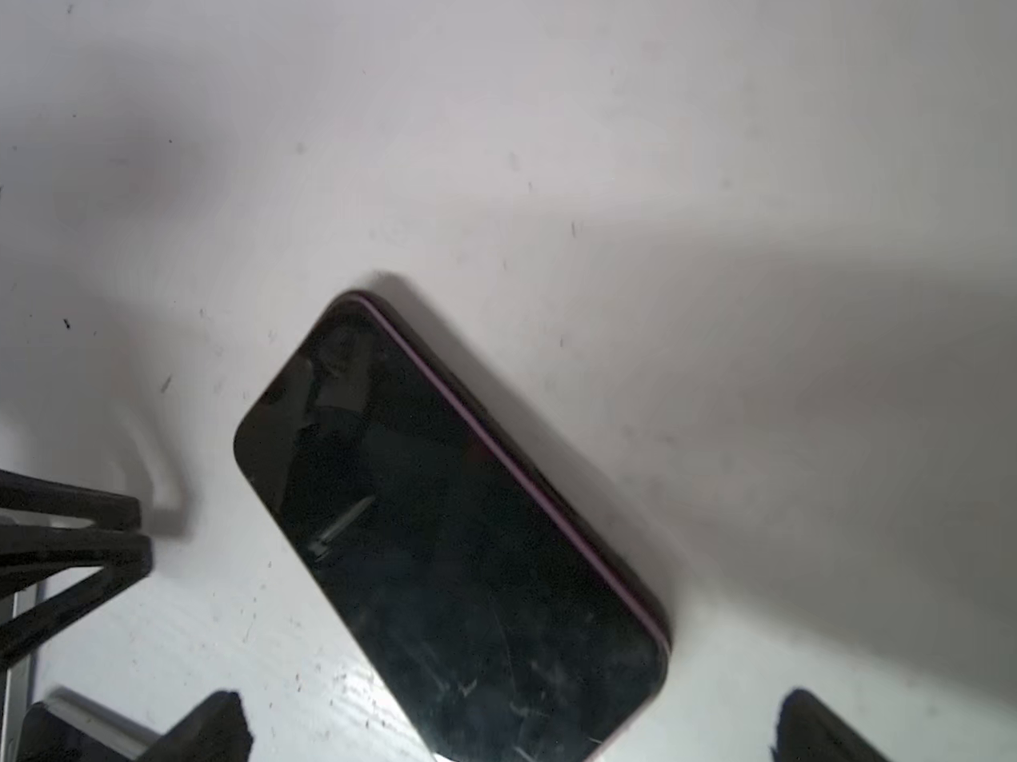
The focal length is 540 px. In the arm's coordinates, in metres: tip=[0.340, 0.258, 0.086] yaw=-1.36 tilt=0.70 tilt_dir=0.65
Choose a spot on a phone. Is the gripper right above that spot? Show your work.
Phone: pixel (505, 628)
Going straight down, the gripper lands at: (576, 636)
Offset right in the picture: about -0.021 m
Offset up in the picture: about 0.000 m
Picture right, in the arm's axes = (cos(yaw), sin(yaw)) = (cos(-1.36), sin(-1.36)) = (0.209, -0.978)
Picture up, in the arm's axes = (-sin(yaw), cos(yaw)) = (0.978, 0.209)
Move = offset right * picture right + offset up * picture up = -0.021 * (0.209, -0.978) + 0.000 * (0.978, 0.209) = (-0.004, 0.021) m
New position = tip + move = (0.340, 0.258) + (-0.004, 0.021) = (0.336, 0.279) m
Length of the move = sqrt((-0.004)^2 + 0.021^2) = 0.021 m
Lined up (within 0.02 m)? 0.021 >= 0.02, so no
